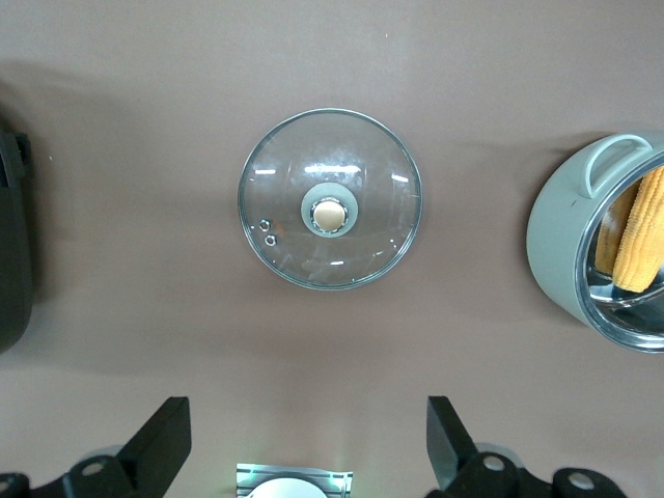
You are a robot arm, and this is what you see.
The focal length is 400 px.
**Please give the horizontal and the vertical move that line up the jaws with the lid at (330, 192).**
4 mm to the right, then 107 mm up

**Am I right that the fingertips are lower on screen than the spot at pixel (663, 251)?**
yes

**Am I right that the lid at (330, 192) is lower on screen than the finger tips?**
no

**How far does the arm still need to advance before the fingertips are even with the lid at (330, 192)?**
335 mm

